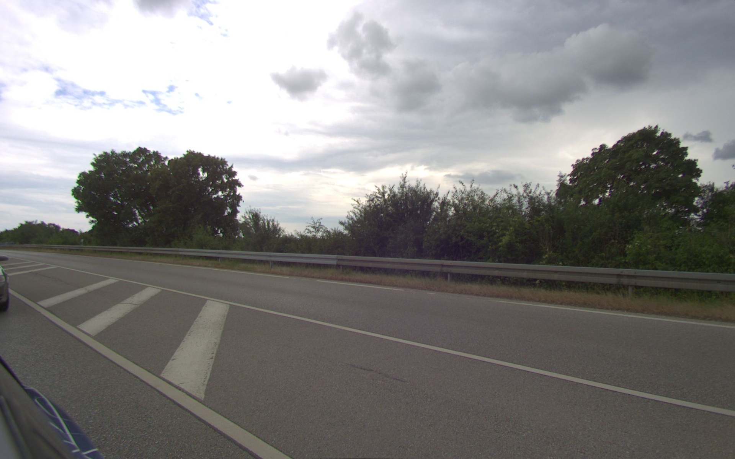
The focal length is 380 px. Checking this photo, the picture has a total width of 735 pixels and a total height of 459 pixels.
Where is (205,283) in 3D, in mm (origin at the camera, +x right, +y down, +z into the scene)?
(-4727, 1630, 11543)

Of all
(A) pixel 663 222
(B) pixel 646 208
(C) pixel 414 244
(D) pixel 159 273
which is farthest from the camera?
(D) pixel 159 273

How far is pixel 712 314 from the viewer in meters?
6.38

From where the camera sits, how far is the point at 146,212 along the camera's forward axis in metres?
35.9

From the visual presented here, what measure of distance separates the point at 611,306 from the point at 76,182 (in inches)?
1573

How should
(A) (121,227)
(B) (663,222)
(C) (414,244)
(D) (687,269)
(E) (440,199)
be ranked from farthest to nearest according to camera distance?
(A) (121,227), (E) (440,199), (C) (414,244), (B) (663,222), (D) (687,269)

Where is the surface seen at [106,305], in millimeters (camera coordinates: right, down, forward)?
(-5398, 1601, 8092)

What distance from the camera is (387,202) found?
1450 cm

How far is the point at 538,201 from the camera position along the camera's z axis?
11.0m

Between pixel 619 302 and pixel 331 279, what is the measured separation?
763cm

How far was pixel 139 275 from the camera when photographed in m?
14.5

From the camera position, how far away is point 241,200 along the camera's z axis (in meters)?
33.8

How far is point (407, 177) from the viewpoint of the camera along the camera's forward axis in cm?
1363

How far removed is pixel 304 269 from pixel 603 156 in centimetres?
2338

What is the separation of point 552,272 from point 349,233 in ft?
32.1

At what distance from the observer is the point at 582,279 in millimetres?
8038

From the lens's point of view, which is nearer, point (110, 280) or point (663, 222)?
point (663, 222)

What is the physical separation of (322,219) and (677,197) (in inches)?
853

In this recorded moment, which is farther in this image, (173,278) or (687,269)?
(173,278)

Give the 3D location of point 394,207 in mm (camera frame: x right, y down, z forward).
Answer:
(1179, -749, 13969)

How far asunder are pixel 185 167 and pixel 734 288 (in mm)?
32710

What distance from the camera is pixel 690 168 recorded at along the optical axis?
2486 centimetres
